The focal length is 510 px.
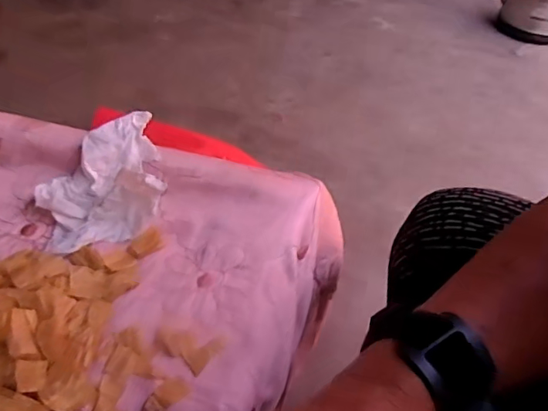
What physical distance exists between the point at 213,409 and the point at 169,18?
4.194 feet

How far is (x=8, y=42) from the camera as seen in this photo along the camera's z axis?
123.1 cm

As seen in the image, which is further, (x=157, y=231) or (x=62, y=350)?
(x=157, y=231)

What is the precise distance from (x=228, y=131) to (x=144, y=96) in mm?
220

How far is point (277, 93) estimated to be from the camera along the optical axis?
1175mm

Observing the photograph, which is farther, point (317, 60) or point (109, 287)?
point (317, 60)

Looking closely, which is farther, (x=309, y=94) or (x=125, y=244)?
(x=309, y=94)

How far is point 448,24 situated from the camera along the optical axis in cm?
154.7

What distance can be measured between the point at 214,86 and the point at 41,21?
20.47 inches

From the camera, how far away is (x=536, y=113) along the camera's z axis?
3.997ft

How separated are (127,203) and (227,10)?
1.180 meters

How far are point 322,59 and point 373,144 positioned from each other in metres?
0.354

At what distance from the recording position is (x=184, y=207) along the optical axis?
0.388 m

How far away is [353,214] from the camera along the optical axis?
904 millimetres

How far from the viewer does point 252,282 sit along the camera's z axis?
347 millimetres

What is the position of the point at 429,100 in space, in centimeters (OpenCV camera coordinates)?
(37.5, -25.2, 122.2)

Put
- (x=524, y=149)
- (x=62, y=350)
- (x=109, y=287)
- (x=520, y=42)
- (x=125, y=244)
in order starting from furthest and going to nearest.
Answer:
(x=520, y=42) > (x=524, y=149) > (x=125, y=244) > (x=109, y=287) > (x=62, y=350)

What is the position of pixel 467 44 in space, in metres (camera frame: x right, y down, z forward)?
(0.555, -0.462, 1.452)

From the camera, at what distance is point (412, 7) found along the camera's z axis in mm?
1590

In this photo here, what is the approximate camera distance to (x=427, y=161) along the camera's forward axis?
104.9 centimetres

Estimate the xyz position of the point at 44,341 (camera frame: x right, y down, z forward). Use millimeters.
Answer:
(-132, 78, 292)

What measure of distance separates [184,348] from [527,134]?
1.083m

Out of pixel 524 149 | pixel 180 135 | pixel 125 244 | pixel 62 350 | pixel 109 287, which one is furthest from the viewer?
pixel 524 149
